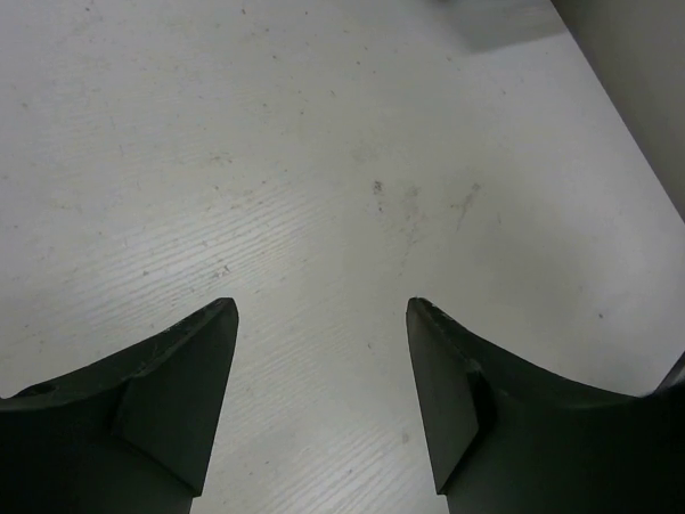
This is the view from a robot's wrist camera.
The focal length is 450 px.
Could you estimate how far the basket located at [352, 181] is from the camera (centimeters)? Not in frame
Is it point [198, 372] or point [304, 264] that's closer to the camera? point [198, 372]
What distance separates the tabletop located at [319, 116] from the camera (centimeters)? 32
